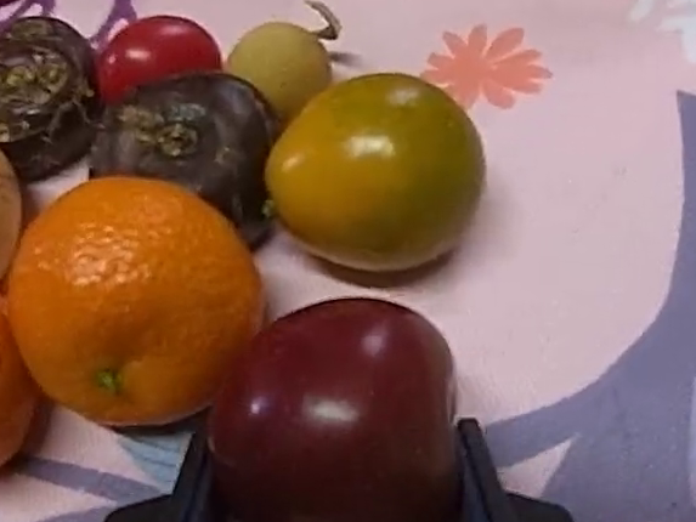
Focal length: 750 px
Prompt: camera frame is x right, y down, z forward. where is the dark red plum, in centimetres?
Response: (-0.1, 2.2, 9.5)

